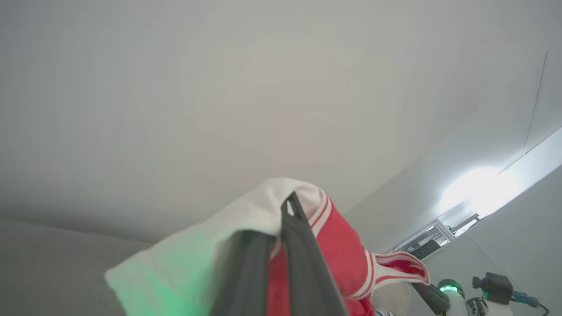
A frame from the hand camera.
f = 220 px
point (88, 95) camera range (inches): 10.2
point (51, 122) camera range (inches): 10.4
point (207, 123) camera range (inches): 13.2
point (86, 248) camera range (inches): 10.0
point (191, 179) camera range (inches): 15.7
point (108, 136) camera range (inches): 11.8
